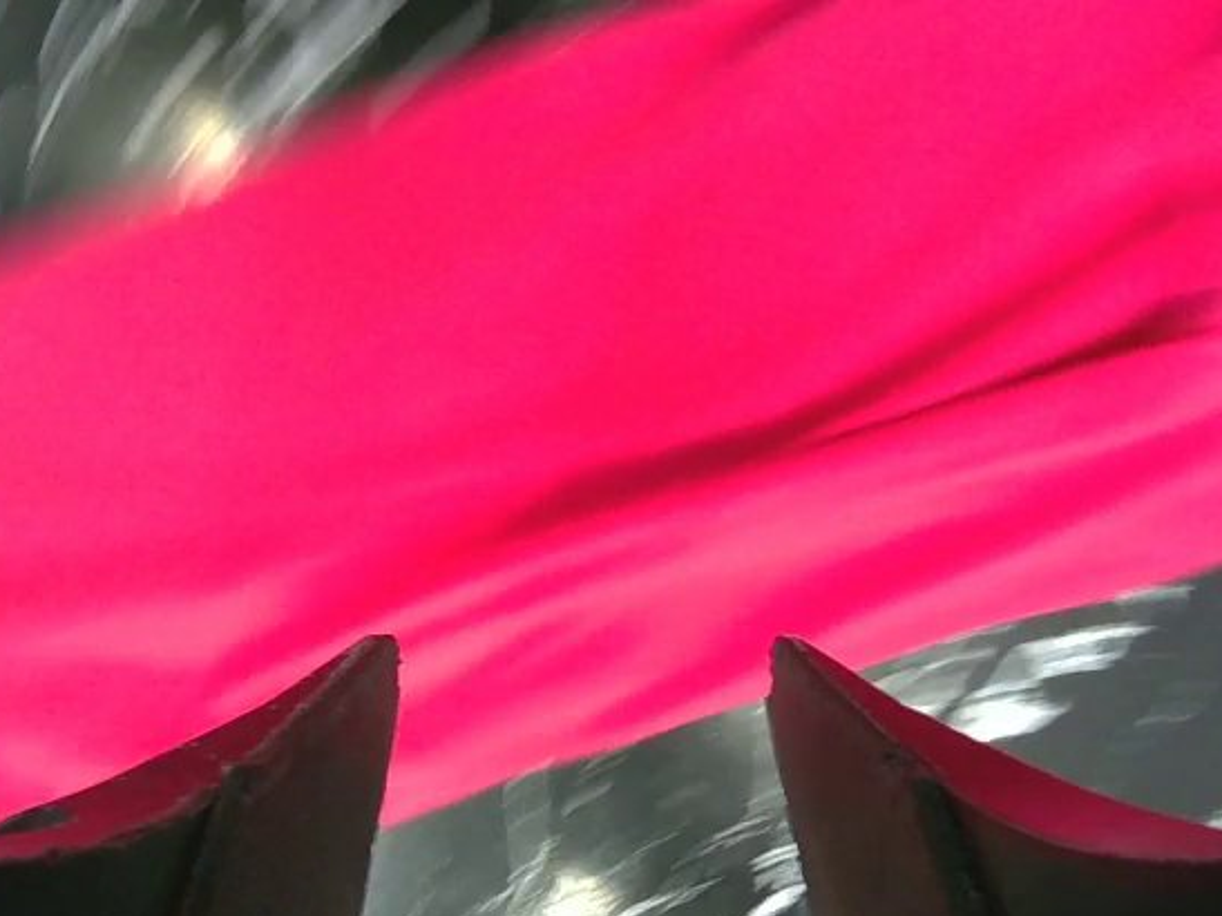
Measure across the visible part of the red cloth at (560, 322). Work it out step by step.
Physical span ~ 18.9 cm
Edges: (480, 63), (684, 720)
Span in pixels = sqrt((684 - 480)**2 + (720 - 63)**2) = 688 px
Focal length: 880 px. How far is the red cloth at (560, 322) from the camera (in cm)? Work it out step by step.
Depth = focal length * physical span / span in pixels = 880 * 18.9 / 688 = 24.2 cm
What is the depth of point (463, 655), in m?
0.254
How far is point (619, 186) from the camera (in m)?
0.209
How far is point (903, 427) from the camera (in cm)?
23.9
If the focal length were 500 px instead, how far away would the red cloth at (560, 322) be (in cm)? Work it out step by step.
Depth = focal length * physical span / span in pixels = 500 * 18.9 / 688 = 13.7 cm
